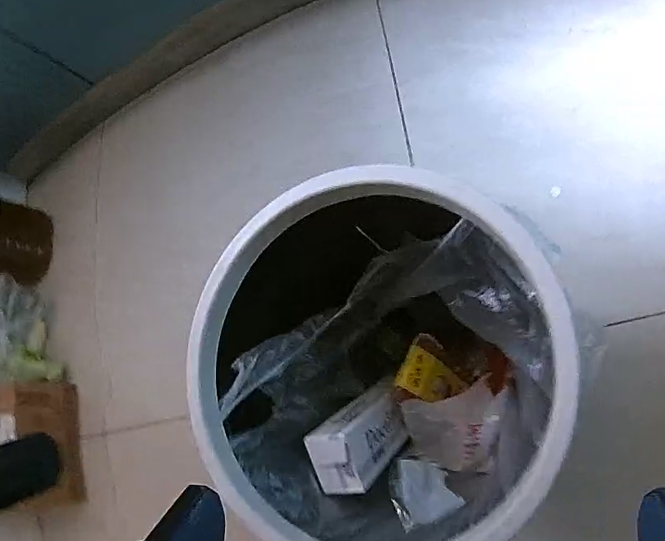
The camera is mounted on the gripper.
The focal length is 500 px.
- The point at (400, 469) is how far from the camera?
A: 681 millimetres
B: 322 millimetres
- B
- What depth would a depth sensor at the camera report for the point at (134, 187)?
A: 199 millimetres
B: 1543 millimetres
C: 394 millimetres
D: 779 millimetres
- D
- Kindly provide the distance between the point at (567, 520) and the point at (322, 330).
A: 301 millimetres
B: 532 millimetres
- A
